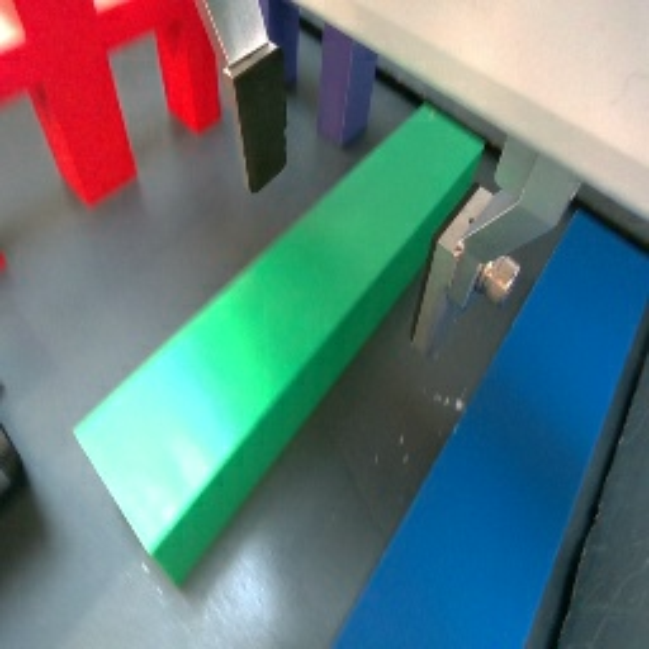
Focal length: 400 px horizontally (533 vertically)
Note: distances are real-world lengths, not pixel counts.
Prompt: Length of the straight line joining the spot at 576,275 and the spot at 343,122? Roughly is fine.
Response: 142 millimeters

Prompt: How far is the spot at 389,495 away from the spot at 224,280? Roughly is fine.
Response: 107 millimeters

Prompt: Which is at a greater distance from the camera, the spot at 429,523 or the spot at 389,495?
Response: the spot at 389,495

Prompt: Is distance camera to the spot at 571,543 smaller than 60 millimeters?
Response: nope

Prompt: If I'm looking through this camera, how far away is the spot at 343,122? Roughly is fine.
Response: 239 millimeters

Prompt: Would you say the spot at 576,275 is behind the spot at 224,280, depth-wise, from the camera's view?
Response: nope

Prompt: how far the spot at 429,523 from the spot at 571,543
Roughly is fine.
Response: 75 millimeters

